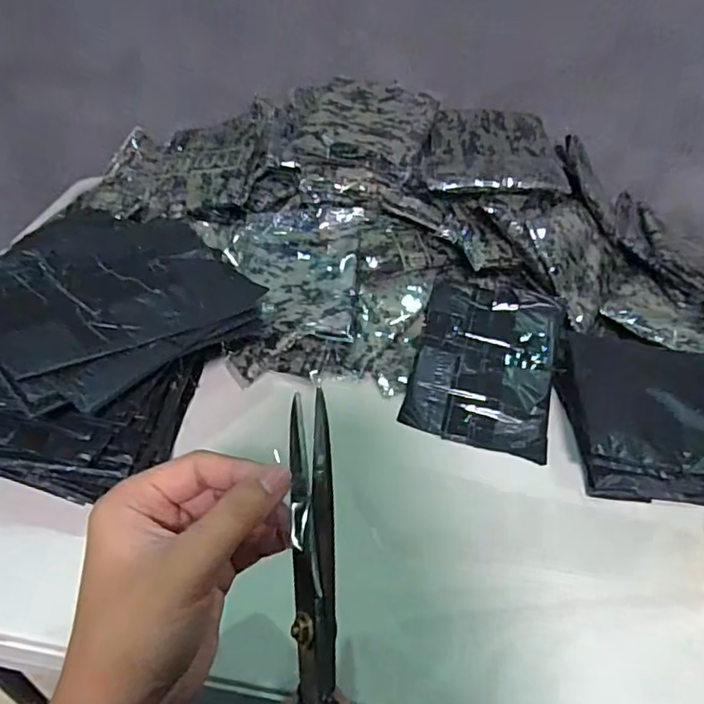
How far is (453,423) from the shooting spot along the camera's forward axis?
52.3cm

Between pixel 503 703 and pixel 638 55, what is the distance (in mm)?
660

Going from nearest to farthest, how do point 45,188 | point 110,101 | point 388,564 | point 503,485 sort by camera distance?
point 388,564 < point 503,485 < point 110,101 < point 45,188

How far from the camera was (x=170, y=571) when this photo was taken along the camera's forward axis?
23.4cm

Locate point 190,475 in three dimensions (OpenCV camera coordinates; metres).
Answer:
(-0.078, 0.060, 0.280)

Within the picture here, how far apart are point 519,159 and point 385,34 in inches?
8.66

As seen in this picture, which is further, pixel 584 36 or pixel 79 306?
pixel 584 36

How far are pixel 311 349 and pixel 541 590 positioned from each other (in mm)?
283

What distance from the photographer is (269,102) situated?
2.358 feet

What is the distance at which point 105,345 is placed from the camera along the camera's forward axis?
41.6 cm

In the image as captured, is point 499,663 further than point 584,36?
No

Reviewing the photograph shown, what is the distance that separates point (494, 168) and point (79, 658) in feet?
1.70

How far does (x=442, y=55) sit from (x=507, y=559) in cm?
55.2

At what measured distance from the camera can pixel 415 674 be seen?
37.4cm

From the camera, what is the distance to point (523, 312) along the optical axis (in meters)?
0.57

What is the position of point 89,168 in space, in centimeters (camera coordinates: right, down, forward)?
(-37.5, -26.3, 82.5)

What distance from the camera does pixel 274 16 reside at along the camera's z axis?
2.158 feet

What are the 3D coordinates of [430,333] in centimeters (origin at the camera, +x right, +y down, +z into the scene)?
(7.6, -1.8, 56.2)

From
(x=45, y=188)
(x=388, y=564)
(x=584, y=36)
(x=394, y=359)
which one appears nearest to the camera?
(x=388, y=564)

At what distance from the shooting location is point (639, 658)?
38.5cm

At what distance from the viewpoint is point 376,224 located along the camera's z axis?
0.59 m

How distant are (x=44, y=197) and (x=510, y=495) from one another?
0.76 meters
